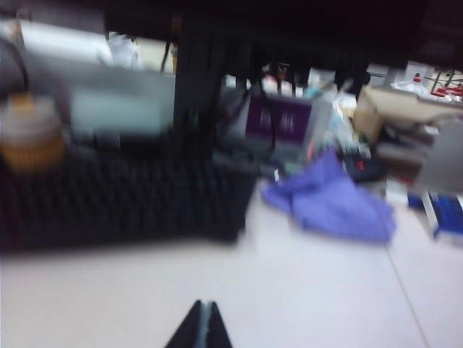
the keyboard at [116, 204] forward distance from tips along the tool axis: 30.1 centimeters
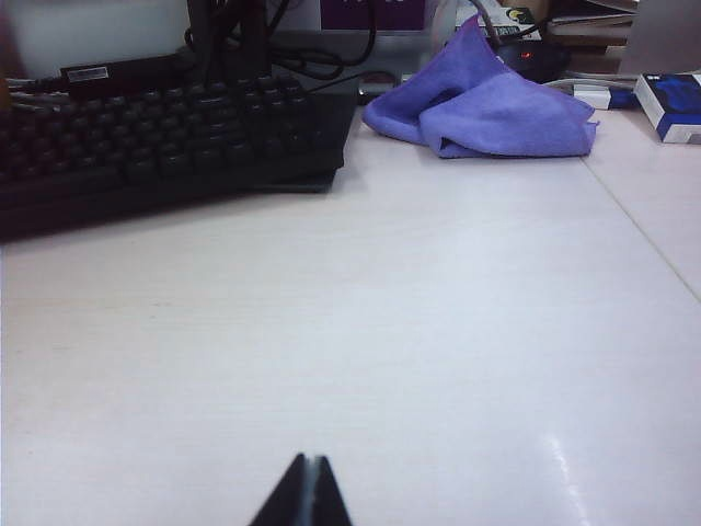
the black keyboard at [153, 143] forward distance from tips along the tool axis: 31.4 centimeters
